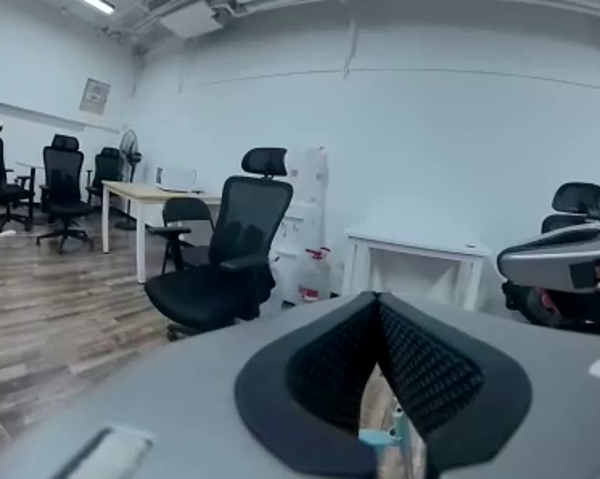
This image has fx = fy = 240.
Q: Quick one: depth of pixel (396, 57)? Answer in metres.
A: 1.598 metres
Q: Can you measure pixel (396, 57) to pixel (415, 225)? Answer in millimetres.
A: 1510 millimetres
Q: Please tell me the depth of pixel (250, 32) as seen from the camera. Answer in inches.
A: 93.1 inches
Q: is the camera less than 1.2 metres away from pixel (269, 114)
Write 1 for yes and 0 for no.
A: 0
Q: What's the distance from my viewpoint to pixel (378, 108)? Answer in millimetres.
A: 1755 millimetres
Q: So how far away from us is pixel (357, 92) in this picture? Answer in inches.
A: 71.8 inches
